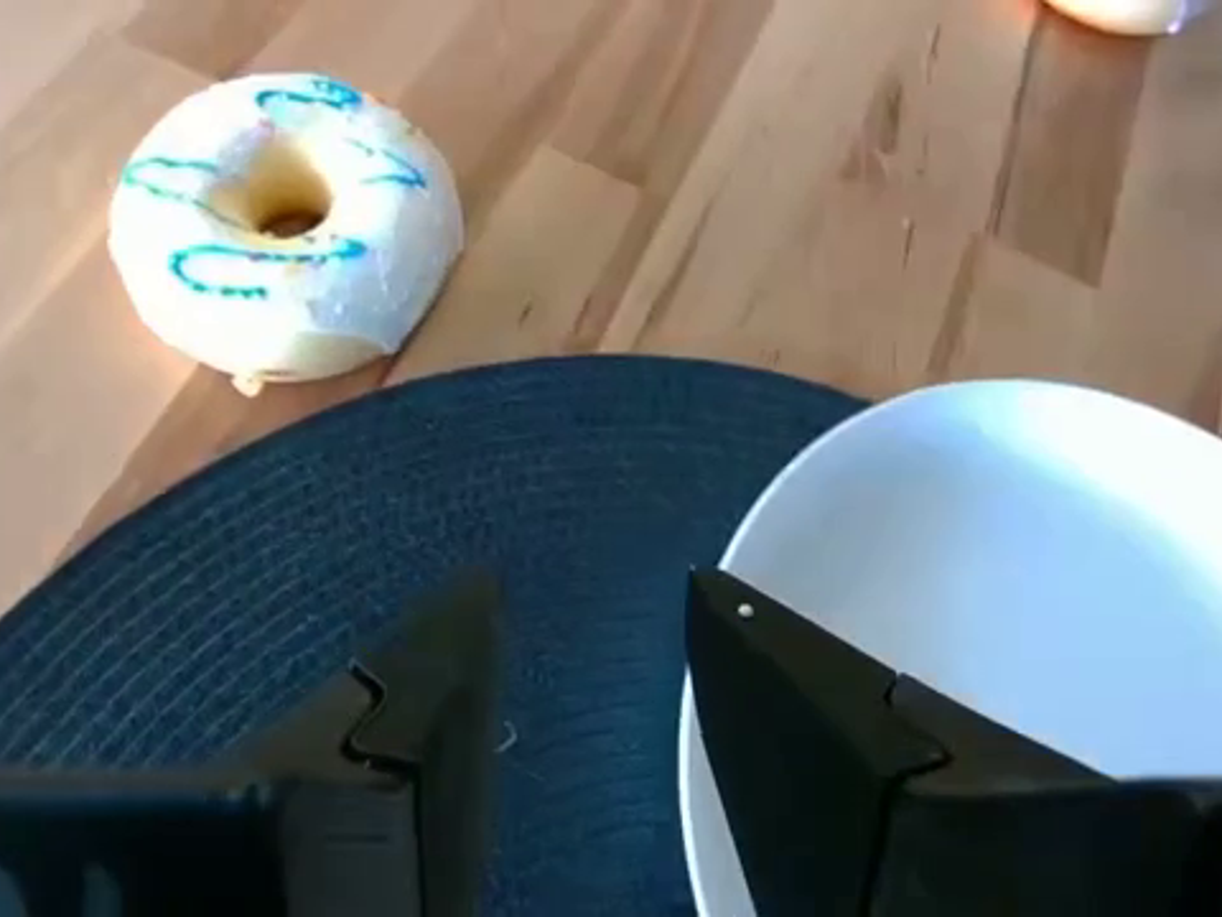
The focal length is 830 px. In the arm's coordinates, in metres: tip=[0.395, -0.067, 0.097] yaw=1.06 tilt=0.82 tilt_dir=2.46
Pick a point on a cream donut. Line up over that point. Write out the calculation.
Cream donut: at (288, 194)
Spot straight below the gripper: (517, 718)
Error right in the image ≈ -0.063 m
Error up in the image ≈ 0.125 m
Image right, in the arm's axes = (cos(yaw), sin(yaw)) = (cos(1.06), sin(1.06)) = (0.489, 0.872)
Image up, in the arm's axes = (-sin(yaw), cos(yaw)) = (-0.872, 0.489)
Move = error right · image right + error up · image up = -0.063 · (0.489, 0.872) + 0.125 · (-0.872, 0.489) = (-0.140, 0.006) m
Target = tip + move = (0.395, -0.067) + (-0.140, 0.006) = (0.255, -0.061) m
Length of the move = √((-0.140)² + 0.006²) = 0.140 m
Lined up already (within 0.02 m)? 0.140 ≥ 0.02, so no
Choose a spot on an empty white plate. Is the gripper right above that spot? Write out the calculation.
Empty white plate: at (989, 635)
Spot straight below the gripper: (517, 718)
Error right in the image ≈ 0.119 m
Error up in the image ≈ 0.022 m
Image right, in the arm's axes = (cos(yaw), sin(yaw)) = (cos(1.06), sin(1.06)) = (0.489, 0.872)
Image up, in the arm's axes = (-sin(yaw), cos(yaw)) = (-0.872, 0.489)
Move = error right · image right + error up · image up = 0.119 · (0.489, 0.872) + 0.022 · (-0.872, 0.489) = (0.039, 0.115) m
Target = tip + move = (0.395, -0.067) + (0.039, 0.115) = (0.434, 0.048) m
Length of the move = √(0.039² + 0.115²) = 0.121 m
Lined up (within 0.02 m)? 0.121 ≥ 0.02, so no
